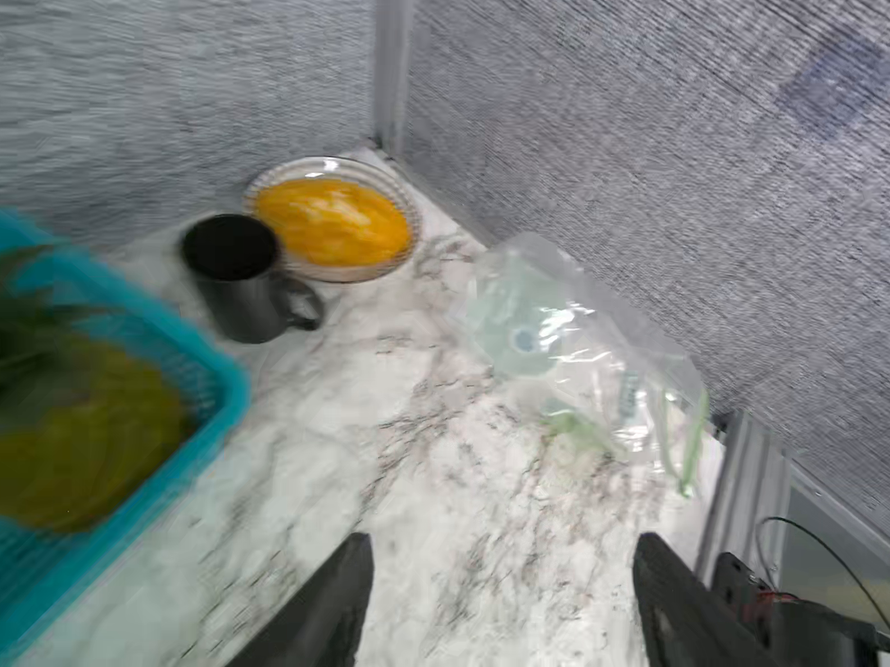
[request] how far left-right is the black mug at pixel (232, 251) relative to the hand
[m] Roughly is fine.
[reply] 0.25 m left, roughly.
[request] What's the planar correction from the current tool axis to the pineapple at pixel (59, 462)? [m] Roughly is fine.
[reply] To center the pineapple at pixel (59, 462) on the tool axis, the gripper moves 0.25 m left and 0.07 m down.
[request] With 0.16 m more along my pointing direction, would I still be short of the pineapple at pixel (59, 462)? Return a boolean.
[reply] false
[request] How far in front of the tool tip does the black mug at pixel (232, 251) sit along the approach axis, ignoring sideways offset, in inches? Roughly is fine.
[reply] The black mug at pixel (232, 251) is 11 in ahead.
